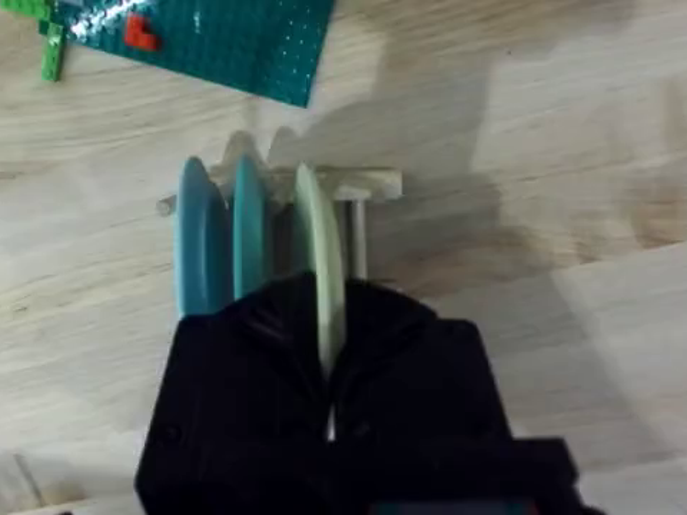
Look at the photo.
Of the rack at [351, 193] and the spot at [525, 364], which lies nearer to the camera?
rack at [351, 193]
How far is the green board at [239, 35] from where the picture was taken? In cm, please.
28.5
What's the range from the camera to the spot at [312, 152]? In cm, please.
30.2
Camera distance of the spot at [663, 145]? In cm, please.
29.1
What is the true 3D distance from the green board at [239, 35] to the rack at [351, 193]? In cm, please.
10.8
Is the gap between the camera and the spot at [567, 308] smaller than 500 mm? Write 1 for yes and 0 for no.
1
